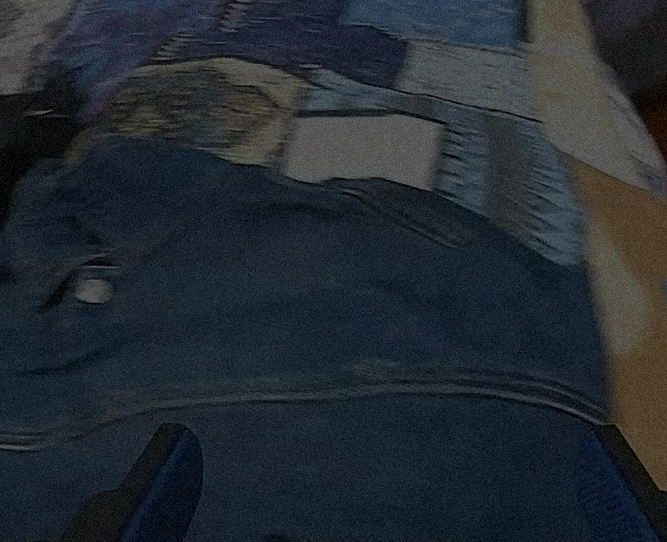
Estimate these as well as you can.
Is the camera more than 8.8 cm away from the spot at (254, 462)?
yes
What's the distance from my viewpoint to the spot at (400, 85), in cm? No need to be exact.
52
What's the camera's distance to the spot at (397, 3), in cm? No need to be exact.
64
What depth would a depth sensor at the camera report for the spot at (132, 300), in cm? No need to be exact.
33
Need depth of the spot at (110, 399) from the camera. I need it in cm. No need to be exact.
25
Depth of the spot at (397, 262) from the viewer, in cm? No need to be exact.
29
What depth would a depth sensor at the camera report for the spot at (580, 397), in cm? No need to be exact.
22
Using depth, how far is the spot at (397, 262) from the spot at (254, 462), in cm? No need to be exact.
13
